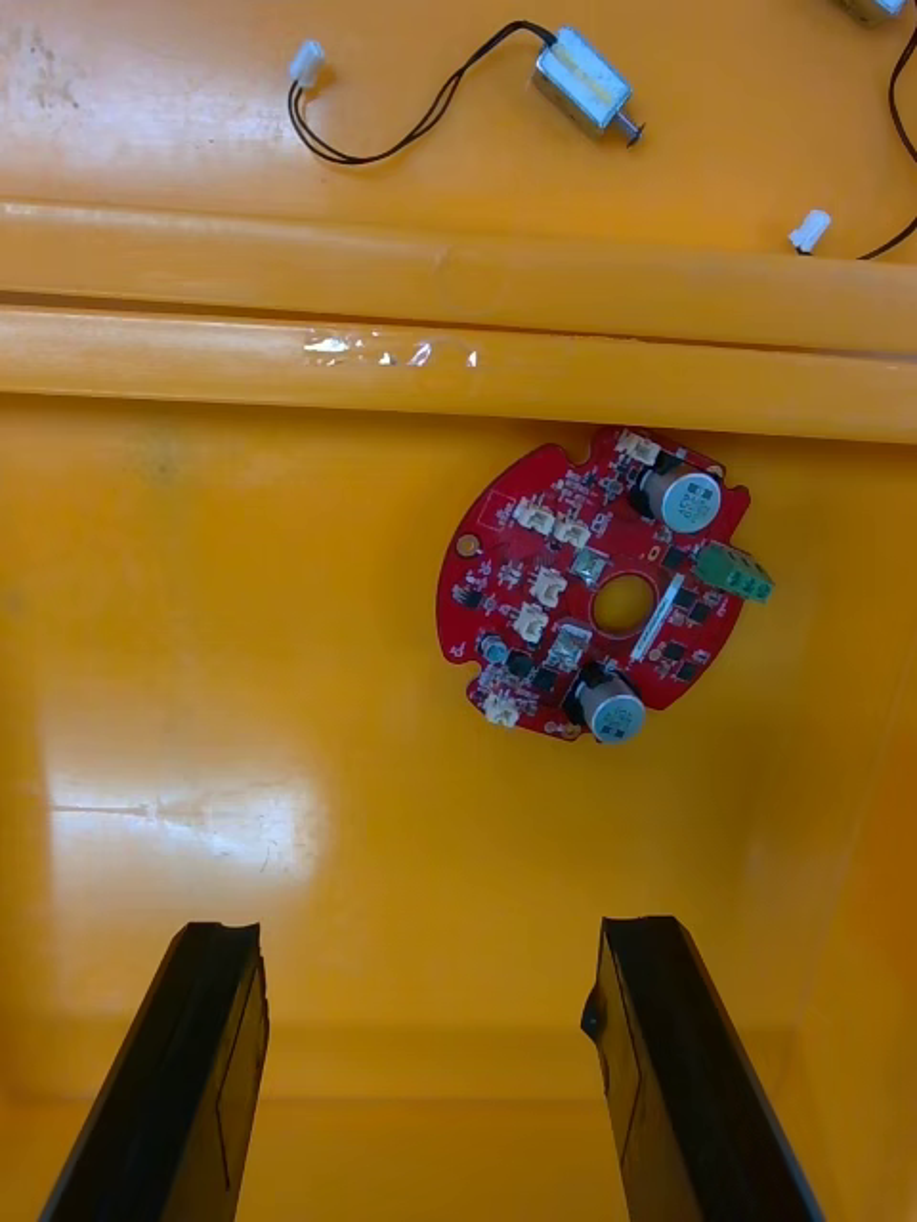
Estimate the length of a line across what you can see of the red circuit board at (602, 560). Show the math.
True size ≈ 9.0 cm
Edge pixels: (530, 728), (656, 435)
Size in the image = √((656 − 530)² + (728 − 435)²) = 319 px
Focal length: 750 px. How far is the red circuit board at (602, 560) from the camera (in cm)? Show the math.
Distance = focal length × true size ÷ size in the image = 750 × 9.0 ÷ 319 = 21.2 cm
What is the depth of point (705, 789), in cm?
24.3
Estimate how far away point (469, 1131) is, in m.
0.285
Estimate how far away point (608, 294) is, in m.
0.130
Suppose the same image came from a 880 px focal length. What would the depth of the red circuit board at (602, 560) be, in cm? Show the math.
Distance = focal length × true size ÷ size in the image = 880 × 9.0 ÷ 319 = 24.8 cm
